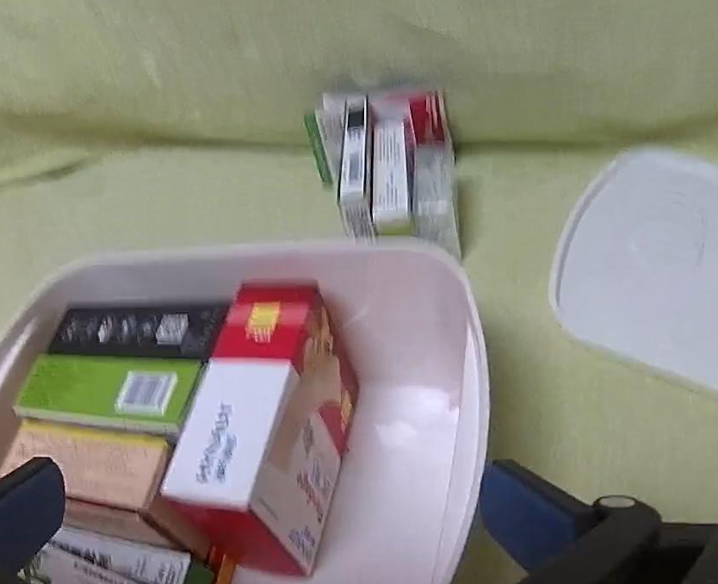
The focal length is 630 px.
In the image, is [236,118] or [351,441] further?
[236,118]

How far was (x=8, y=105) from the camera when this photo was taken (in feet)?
2.226

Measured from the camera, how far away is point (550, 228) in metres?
0.488

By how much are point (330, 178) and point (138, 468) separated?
35.4cm

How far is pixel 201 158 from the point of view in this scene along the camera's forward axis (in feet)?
2.284

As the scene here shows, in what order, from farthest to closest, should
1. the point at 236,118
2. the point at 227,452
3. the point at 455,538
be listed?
the point at 236,118, the point at 227,452, the point at 455,538

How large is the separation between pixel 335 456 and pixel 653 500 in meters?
0.186

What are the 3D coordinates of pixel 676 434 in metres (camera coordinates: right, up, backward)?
(0.191, -0.082, -0.344)

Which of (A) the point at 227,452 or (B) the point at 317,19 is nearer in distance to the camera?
(A) the point at 227,452

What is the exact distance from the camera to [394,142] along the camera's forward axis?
0.488 meters

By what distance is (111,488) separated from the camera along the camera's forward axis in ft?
0.956

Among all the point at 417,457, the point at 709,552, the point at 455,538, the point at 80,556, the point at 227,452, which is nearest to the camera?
the point at 709,552

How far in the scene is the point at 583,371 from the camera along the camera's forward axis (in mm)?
390

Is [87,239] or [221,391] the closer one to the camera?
[221,391]

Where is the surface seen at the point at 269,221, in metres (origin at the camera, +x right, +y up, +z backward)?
(-0.081, 0.064, -0.580)

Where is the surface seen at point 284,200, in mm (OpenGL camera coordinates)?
(-69, 86, -597)

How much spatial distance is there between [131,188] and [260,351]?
45.4cm

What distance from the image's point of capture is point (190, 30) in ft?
1.838

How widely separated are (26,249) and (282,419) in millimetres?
515

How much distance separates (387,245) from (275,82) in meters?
0.315

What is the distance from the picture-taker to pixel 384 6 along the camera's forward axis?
1.612ft

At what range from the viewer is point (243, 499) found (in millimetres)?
259

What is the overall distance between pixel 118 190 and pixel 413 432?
48.2 cm
